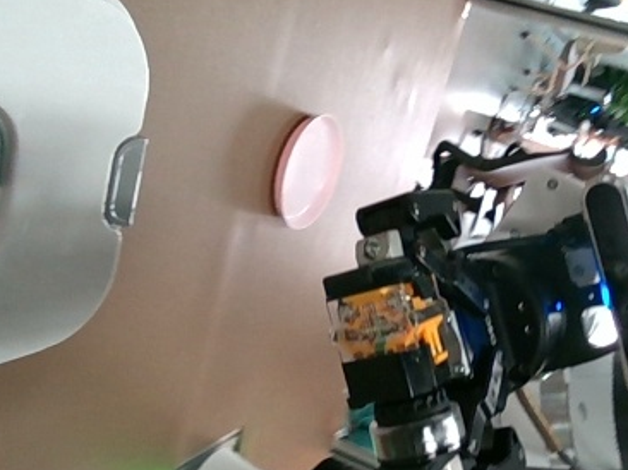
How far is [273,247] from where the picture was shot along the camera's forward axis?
1.091 m

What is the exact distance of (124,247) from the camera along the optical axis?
76.5 centimetres

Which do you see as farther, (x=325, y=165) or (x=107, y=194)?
(x=325, y=165)

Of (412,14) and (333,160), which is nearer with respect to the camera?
(333,160)

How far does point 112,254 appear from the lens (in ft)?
1.687

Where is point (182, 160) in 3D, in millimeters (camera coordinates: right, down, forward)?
(-149, -85, 810)

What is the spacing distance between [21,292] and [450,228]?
0.948 ft

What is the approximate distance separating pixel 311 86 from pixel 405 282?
80.5 cm

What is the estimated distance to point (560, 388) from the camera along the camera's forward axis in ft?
1.108

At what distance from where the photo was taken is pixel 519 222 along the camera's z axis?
34.8cm

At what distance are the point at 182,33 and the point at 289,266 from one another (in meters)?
0.513

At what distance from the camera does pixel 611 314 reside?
0.294m

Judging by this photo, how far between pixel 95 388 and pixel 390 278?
24.32 inches

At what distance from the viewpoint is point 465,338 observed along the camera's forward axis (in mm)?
294

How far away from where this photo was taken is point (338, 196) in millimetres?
1258

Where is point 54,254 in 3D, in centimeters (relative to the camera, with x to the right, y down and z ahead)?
(-17.0, 1.4, 46.6)

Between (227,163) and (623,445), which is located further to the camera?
(227,163)
